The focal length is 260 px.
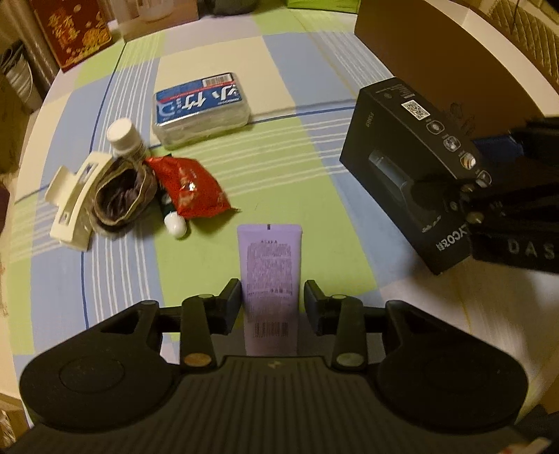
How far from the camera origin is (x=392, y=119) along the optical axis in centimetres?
14.1

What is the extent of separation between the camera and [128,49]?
0.971ft

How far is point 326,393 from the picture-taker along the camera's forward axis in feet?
0.159

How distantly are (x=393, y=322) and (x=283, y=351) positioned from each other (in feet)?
0.259

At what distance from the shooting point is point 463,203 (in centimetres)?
10.1

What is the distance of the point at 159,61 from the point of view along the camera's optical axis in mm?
277

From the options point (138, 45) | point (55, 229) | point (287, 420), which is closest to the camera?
point (287, 420)

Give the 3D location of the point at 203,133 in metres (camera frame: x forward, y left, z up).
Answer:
(0.217, 0.064, 0.079)

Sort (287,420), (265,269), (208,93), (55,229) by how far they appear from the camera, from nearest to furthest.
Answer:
1. (287,420)
2. (265,269)
3. (55,229)
4. (208,93)

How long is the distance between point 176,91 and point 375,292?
237 millimetres

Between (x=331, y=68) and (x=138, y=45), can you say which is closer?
(x=331, y=68)

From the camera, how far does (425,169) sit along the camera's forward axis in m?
0.138

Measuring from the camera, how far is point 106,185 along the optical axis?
0.484 ft

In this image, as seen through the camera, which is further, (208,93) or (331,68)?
(331,68)

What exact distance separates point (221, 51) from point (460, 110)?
29.1 centimetres

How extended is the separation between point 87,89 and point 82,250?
0.818 ft

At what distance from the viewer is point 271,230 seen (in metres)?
0.131

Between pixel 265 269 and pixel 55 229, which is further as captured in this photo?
pixel 55 229

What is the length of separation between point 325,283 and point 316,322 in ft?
0.241

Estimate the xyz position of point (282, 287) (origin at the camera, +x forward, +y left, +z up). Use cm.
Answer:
(13.4, -0.4, -3.4)

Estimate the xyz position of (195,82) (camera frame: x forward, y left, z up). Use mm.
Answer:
(212, 75, 132)

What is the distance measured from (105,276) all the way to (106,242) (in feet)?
0.094

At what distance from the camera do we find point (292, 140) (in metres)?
0.224
